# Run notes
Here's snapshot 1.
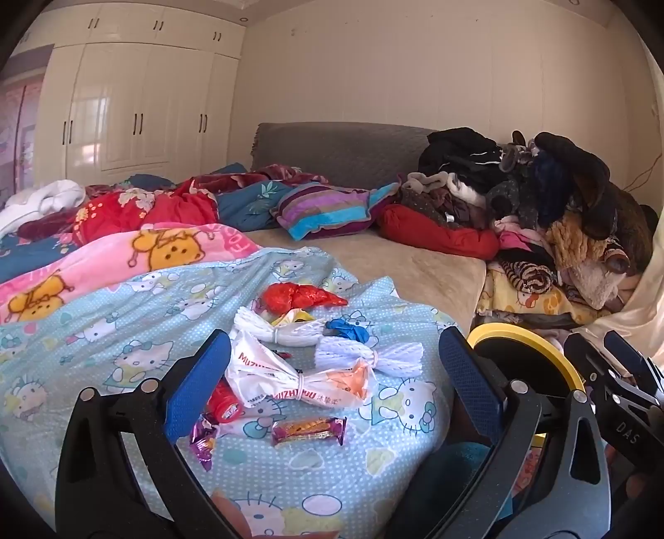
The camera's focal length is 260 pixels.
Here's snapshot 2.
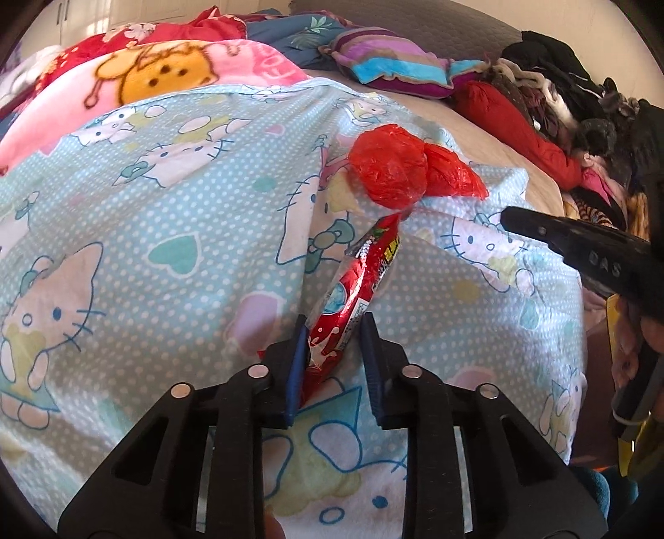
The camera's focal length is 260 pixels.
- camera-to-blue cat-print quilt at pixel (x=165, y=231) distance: 0.126 metres
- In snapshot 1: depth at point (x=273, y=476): 0.177 metres
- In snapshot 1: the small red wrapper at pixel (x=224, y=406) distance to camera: 0.219 metres
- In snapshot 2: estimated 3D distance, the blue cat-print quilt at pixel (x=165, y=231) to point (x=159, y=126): 0.177 metres
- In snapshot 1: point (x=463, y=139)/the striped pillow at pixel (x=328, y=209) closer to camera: the striped pillow at pixel (x=328, y=209)
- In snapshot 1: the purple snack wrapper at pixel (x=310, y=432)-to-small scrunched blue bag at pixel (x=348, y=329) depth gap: 0.157 metres
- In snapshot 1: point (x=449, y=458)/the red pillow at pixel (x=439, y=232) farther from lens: the red pillow at pixel (x=439, y=232)
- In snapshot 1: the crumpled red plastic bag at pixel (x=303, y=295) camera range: 0.431 metres
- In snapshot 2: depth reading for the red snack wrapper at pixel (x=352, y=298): 0.114 metres
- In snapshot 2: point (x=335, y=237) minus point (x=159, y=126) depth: -0.045 metres
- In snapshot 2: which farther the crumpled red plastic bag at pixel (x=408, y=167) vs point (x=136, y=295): the crumpled red plastic bag at pixel (x=408, y=167)
